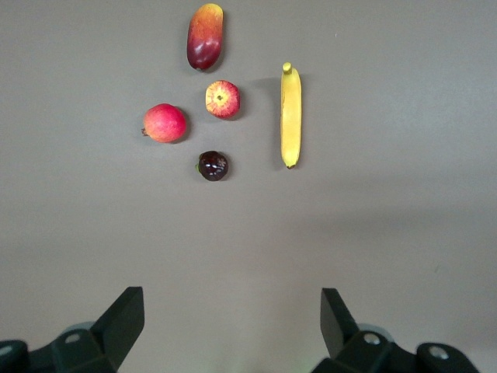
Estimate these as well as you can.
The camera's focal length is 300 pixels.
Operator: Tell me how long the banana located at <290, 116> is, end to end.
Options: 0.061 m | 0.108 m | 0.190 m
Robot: 0.190 m
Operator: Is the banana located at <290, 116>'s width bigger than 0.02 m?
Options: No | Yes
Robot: Yes
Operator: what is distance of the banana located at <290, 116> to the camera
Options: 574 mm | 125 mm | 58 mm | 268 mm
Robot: 574 mm
